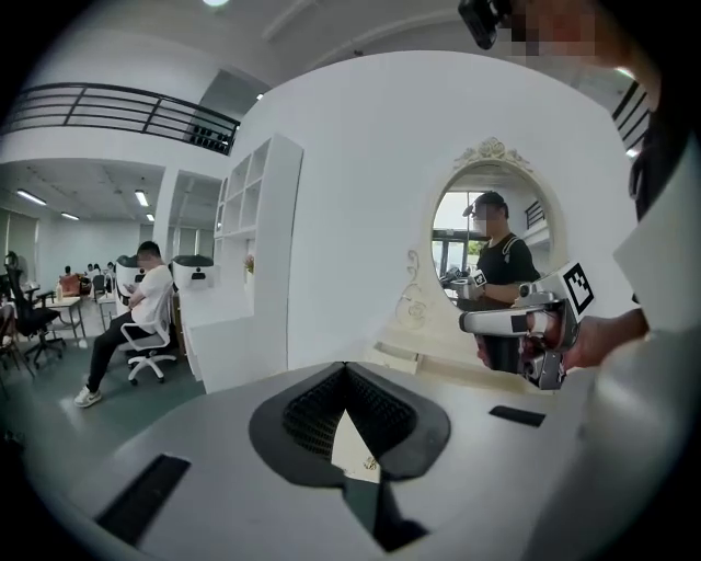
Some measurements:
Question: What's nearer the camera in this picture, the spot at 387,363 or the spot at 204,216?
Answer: That would be the spot at 387,363.

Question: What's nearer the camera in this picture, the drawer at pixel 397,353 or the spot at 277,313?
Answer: That would be the drawer at pixel 397,353.

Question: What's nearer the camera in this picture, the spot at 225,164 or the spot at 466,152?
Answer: That would be the spot at 466,152.

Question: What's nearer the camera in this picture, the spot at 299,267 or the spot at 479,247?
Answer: That would be the spot at 479,247.

